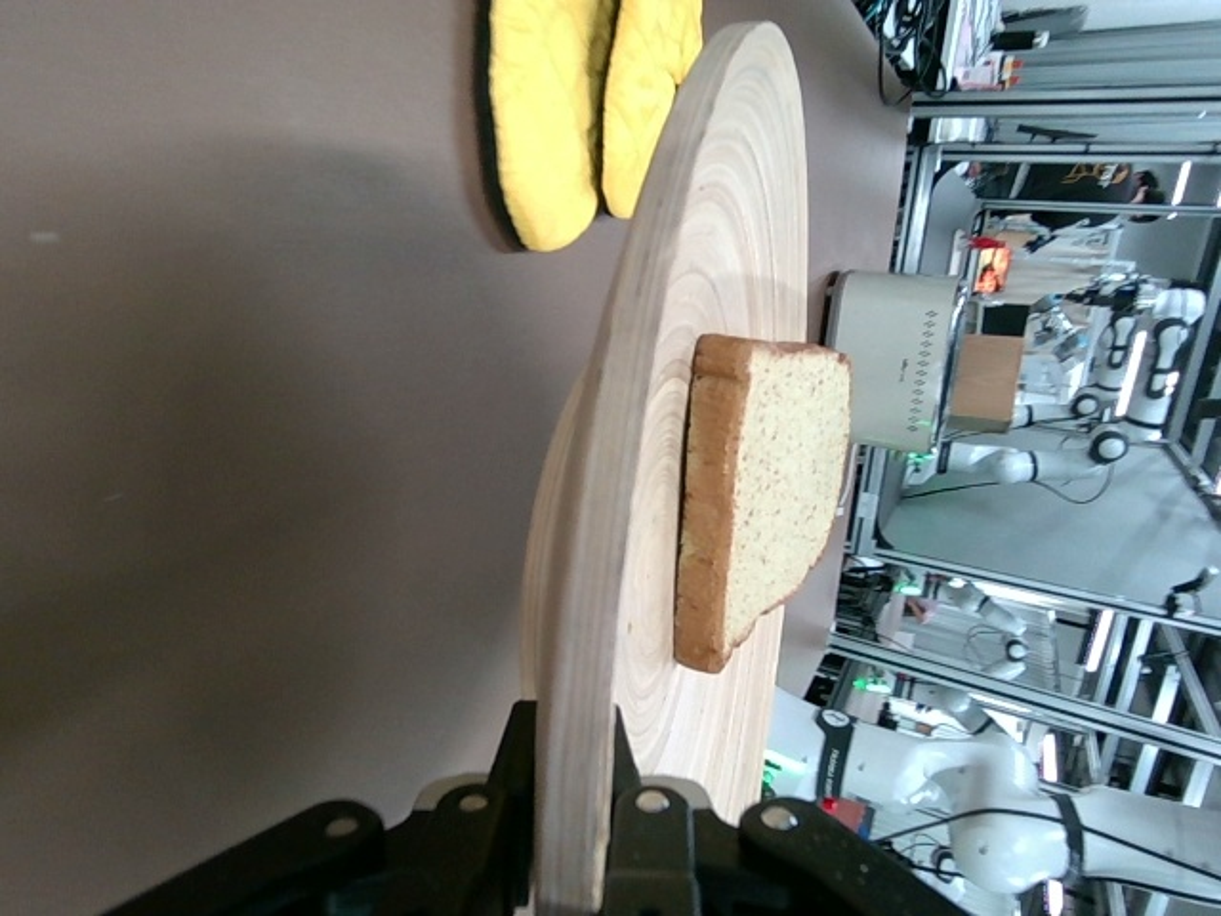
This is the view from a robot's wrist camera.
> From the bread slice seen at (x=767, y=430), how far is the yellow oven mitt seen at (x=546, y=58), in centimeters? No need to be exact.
22
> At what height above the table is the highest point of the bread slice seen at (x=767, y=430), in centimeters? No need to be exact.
18
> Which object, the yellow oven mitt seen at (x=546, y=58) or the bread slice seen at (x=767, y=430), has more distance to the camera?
yellow oven mitt
